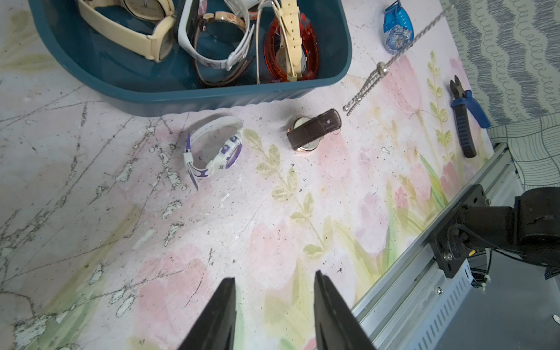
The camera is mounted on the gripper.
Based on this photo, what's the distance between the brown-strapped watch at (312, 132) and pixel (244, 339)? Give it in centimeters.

19.6 cm

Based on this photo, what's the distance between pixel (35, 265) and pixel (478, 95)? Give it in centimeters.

81.2 cm

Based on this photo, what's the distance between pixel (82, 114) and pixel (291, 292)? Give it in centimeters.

24.0 cm

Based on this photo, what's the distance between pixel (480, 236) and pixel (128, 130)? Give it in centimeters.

46.3 cm

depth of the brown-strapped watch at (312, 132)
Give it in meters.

0.229 m

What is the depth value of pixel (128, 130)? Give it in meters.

0.182 m

